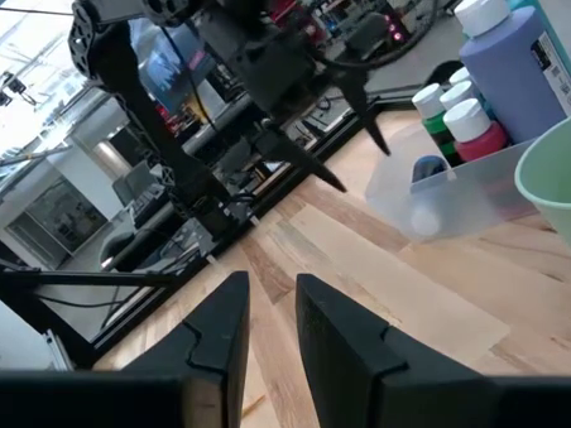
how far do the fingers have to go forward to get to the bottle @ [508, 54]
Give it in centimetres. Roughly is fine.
About 21 cm along the axis.
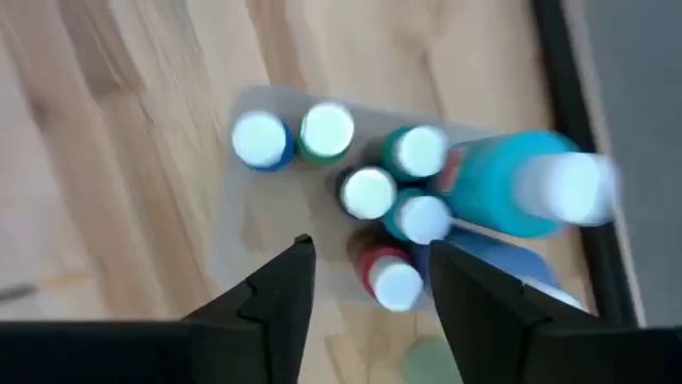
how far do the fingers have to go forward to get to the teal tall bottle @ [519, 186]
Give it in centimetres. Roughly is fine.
About 4 cm along the axis.
